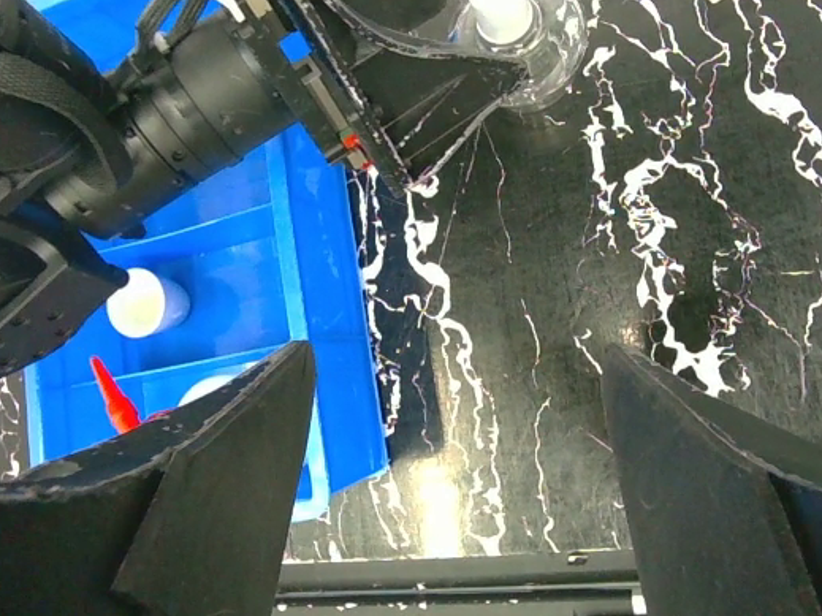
Which way should a virtual pan shift the view, left or right, so that the white cup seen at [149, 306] drifts toward the centre?
Left.
Is the strip of image to the left of the white cup narrower than the strip to its right?
Yes.
